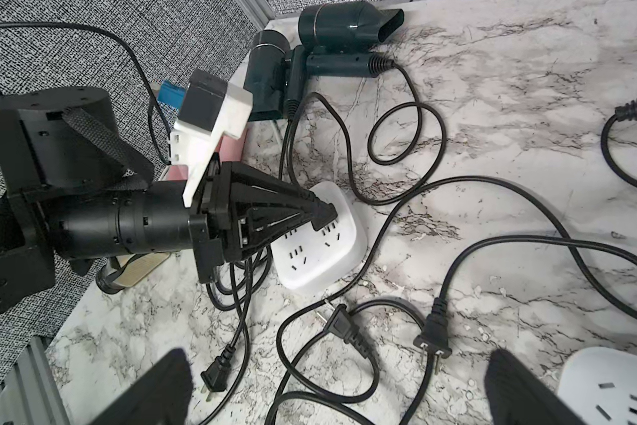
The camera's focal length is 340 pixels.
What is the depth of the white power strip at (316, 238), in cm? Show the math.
Physical size ≈ 10.2 cm
Endpoints: (275, 269), (353, 213)
Apparent size = √((353 − 275)² + (269 − 213)²) = 96 px
Depth = focal length × physical size ÷ apparent size = 340 × 10.2 ÷ 96 = 36.1 cm
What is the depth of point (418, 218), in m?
0.344
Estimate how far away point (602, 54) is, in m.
0.335
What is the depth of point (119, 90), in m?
0.628
